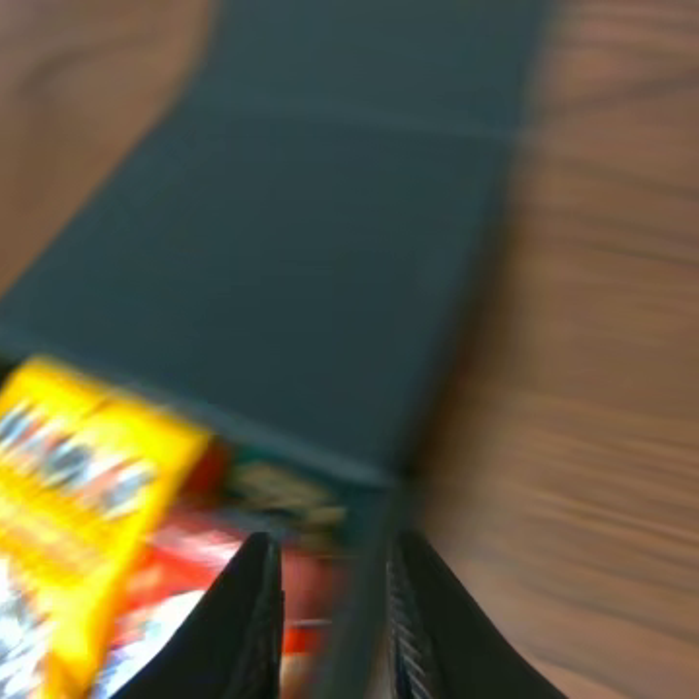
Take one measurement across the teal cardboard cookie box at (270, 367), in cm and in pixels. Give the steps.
Actual span ~ 20.5 cm
Edges: (8, 291), (429, 414)
Apparent span = sqrt((429 - 8)**2 + (414 - 291)**2) = 439 px
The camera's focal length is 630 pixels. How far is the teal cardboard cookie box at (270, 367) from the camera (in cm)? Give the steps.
Depth = focal length * actual span / apparent span = 630 * 20.5 / 439 = 29.4 cm
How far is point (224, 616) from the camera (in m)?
0.07
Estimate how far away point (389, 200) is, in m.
0.29
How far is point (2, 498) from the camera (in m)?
0.26
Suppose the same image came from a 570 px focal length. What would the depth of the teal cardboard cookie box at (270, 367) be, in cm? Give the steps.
Depth = focal length * actual span / apparent span = 570 * 20.5 / 439 = 26.6 cm
